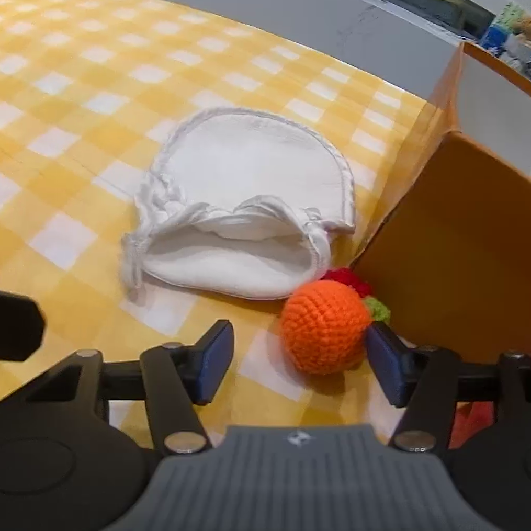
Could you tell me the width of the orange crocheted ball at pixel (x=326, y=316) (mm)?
38

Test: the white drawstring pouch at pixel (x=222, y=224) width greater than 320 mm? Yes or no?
no

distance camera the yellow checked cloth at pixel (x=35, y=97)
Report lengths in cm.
23.1

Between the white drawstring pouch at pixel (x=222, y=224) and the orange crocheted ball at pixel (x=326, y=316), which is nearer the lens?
orange crocheted ball

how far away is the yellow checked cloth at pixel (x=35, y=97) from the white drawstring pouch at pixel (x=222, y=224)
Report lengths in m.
0.195

